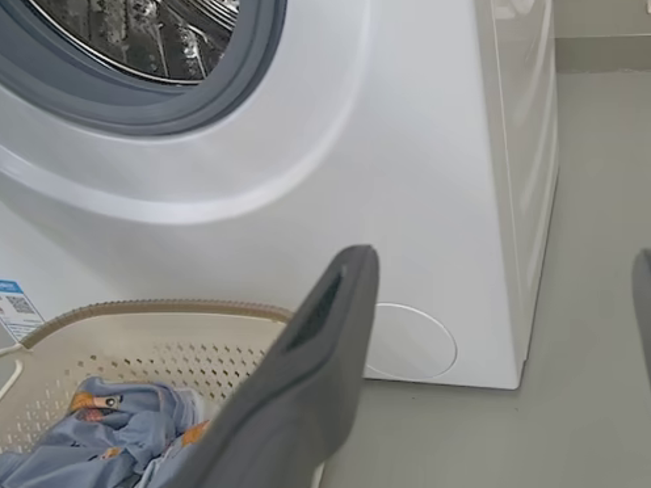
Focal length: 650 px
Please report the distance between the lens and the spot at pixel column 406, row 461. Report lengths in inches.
23.7 in
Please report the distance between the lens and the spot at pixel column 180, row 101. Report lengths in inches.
21.1 in
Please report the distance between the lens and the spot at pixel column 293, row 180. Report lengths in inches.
20.6 in
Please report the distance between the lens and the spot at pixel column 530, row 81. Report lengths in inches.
23.2 in
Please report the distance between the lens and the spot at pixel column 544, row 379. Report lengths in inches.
24.3 in
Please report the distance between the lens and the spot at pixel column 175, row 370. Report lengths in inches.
26.7 in
